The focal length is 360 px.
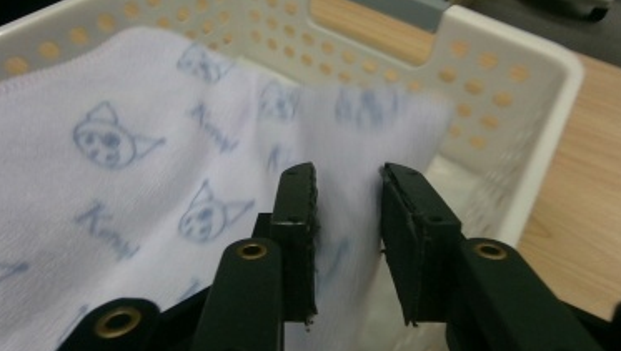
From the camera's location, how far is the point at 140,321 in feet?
0.19

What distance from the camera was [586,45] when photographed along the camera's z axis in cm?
128.1

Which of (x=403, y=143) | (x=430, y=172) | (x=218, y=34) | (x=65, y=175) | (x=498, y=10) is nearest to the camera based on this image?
(x=403, y=143)

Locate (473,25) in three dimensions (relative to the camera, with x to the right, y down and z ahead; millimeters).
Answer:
(77, -70, 167)

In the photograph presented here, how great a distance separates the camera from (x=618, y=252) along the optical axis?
188 mm

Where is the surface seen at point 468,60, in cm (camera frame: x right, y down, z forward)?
(7.9, -5.7, 17.7)

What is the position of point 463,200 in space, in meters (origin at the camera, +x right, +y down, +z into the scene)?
(0.087, 0.014, 0.203)

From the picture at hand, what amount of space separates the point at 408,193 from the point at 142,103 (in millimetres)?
136

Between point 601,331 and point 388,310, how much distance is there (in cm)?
11.5

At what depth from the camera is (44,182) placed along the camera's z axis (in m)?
0.15

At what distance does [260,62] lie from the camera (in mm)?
269

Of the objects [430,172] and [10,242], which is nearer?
[10,242]

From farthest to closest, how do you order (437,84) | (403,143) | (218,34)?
(218,34) > (437,84) > (403,143)

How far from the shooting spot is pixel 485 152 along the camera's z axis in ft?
0.66

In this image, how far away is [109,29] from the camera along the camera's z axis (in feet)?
0.61

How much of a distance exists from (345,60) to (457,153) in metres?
0.09

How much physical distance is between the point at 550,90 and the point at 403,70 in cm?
7.3

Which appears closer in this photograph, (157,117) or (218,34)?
(157,117)

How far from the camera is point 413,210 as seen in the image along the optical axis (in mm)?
80

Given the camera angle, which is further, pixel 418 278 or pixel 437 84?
pixel 437 84

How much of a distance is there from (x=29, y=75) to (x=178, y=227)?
95 mm

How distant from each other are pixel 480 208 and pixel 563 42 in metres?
1.51

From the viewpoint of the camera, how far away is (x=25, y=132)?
148 millimetres
